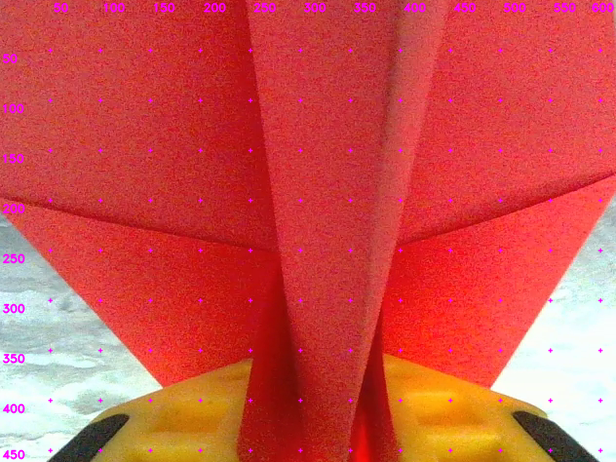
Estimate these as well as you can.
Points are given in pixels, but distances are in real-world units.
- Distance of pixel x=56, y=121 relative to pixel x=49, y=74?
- The straight-line distance between pixel x=49, y=74 and pixel x=56, y=121 is 0.9 centimetres.
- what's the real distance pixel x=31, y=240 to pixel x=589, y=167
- Measured point to point, pixel x=31, y=240 and pixel x=589, y=167 are 11.9 centimetres apart.
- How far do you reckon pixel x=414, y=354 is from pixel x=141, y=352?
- Pixel x=414, y=354 and pixel x=141, y=352 sit about 6.3 centimetres from each other.
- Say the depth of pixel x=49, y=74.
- Pixel x=49, y=74 appears at a camera distance of 7.4 centimetres.
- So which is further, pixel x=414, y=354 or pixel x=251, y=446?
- For pixel x=414, y=354 versus pixel x=251, y=446, the deeper object is pixel x=414, y=354.
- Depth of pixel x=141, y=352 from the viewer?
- The camera is separated from pixel x=141, y=352 by 8.8 centimetres.
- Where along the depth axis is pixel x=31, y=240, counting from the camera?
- The distance between the lens and pixel x=31, y=240 is 8.0 centimetres.
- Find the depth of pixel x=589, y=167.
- Along the camera's viewing axis, pixel x=589, y=167 is 8.0 centimetres out.
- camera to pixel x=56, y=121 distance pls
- In this image, the depth of pixel x=56, y=121 is roughly 7.6 centimetres.
